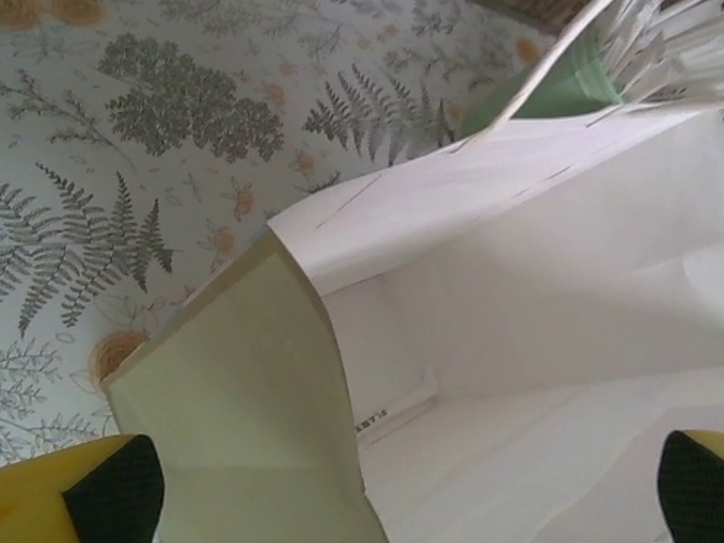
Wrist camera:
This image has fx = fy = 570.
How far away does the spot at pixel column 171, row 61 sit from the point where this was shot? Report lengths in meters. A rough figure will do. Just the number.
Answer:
0.41
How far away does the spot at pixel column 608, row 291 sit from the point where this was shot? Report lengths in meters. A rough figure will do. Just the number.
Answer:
0.29
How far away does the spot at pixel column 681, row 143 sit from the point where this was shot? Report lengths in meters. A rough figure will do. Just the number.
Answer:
0.24
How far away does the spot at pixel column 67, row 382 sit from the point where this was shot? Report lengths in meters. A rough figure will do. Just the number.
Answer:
0.32
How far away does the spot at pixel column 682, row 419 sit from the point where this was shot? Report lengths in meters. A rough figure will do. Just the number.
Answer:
0.23
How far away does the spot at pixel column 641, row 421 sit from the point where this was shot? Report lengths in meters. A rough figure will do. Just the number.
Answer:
0.25
